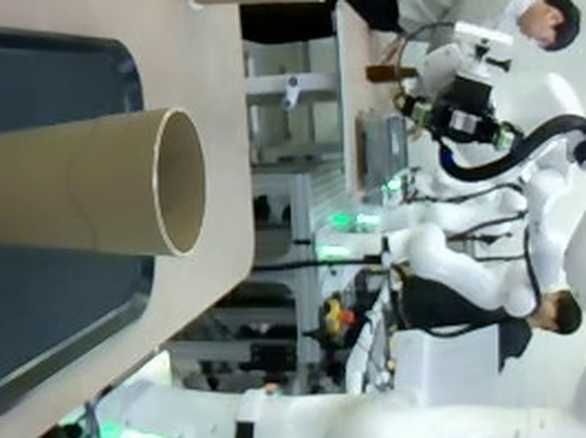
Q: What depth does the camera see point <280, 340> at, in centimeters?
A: 265.4 centimeters
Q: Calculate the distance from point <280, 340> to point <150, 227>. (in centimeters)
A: 227.2 centimeters
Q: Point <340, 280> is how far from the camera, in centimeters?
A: 261.5 centimeters
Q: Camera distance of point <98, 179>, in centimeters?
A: 41.7 centimeters
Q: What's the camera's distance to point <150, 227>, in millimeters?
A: 418 millimeters
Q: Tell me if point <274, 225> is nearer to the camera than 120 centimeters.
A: nope
